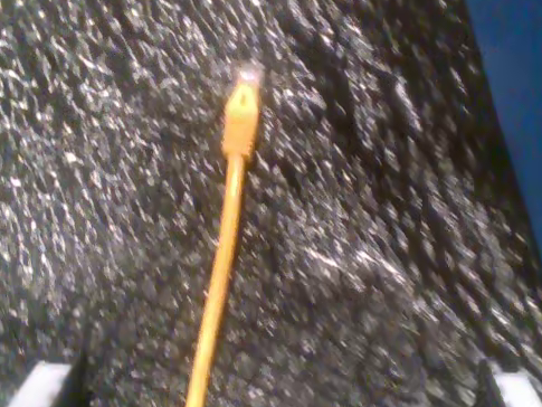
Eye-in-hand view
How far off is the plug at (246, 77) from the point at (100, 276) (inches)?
Looks like 3.7 inches.

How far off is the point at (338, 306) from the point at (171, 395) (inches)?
Looks like 2.8 inches.

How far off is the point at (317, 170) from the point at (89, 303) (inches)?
Looks like 3.9 inches.

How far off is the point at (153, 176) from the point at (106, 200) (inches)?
Looks like 0.8 inches.

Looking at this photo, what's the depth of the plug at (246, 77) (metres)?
That's 0.266 metres.

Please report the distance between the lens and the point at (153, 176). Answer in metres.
It's 0.261 metres away.

